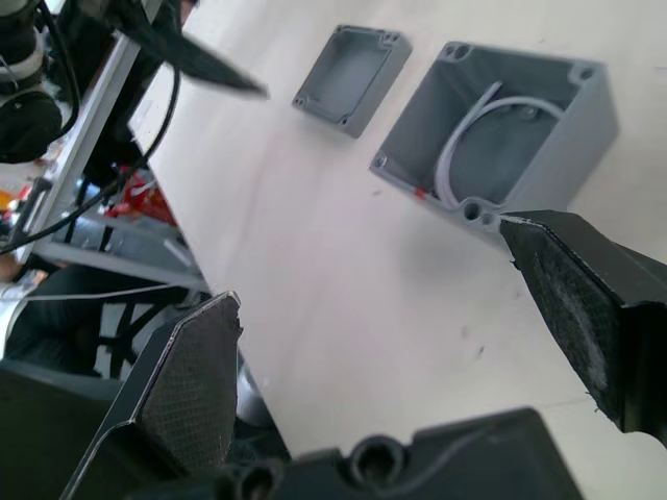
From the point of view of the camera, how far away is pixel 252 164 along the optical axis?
33.7 cm

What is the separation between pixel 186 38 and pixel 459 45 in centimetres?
15.4

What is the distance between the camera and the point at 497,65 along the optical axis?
0.18 meters

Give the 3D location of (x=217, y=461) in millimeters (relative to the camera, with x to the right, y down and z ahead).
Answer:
(-24, 42, 79)

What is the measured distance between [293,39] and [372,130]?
0.557 feet

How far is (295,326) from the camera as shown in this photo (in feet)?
0.78

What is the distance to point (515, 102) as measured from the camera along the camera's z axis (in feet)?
0.62

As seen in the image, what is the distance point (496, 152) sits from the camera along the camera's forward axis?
199 millimetres

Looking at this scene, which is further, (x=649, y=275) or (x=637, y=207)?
(x=637, y=207)

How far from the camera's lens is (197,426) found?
76mm

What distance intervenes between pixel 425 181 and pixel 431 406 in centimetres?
11.4

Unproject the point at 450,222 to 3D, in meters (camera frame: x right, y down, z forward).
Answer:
(0.058, -0.012, 0.212)

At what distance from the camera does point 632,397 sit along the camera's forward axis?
66 millimetres

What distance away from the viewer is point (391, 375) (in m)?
0.19

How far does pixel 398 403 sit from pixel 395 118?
0.573 ft

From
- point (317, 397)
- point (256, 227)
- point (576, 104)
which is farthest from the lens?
point (256, 227)

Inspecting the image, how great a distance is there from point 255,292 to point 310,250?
48mm

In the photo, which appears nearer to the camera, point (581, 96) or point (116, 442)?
point (116, 442)

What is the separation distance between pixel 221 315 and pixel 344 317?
0.427 feet

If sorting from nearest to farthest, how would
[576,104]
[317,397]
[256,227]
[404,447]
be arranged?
[404,447], [576,104], [317,397], [256,227]

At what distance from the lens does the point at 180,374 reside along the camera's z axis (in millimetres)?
75

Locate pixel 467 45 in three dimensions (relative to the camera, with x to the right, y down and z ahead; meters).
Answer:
(0.059, -0.092, 0.186)

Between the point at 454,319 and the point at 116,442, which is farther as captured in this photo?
the point at 454,319
